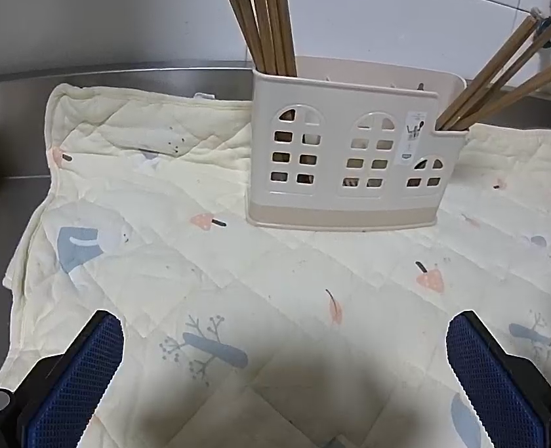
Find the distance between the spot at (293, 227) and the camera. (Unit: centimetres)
37.0cm.
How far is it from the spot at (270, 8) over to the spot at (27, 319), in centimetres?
28.0cm.
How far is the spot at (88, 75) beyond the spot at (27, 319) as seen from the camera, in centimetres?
10.8cm.
